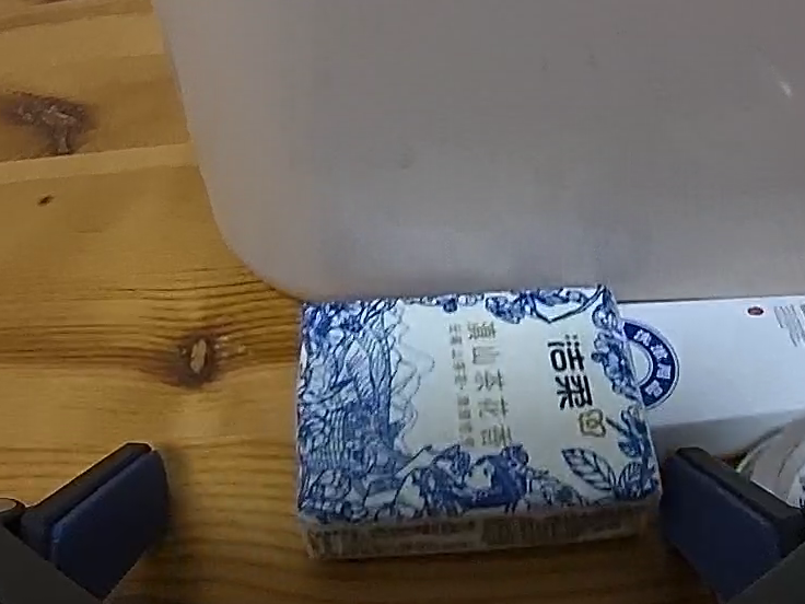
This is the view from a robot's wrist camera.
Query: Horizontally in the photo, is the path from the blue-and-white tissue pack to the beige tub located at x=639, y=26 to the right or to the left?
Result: right
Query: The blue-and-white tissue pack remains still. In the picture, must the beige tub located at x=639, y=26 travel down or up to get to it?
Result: down
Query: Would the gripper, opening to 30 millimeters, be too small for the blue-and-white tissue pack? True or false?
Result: true
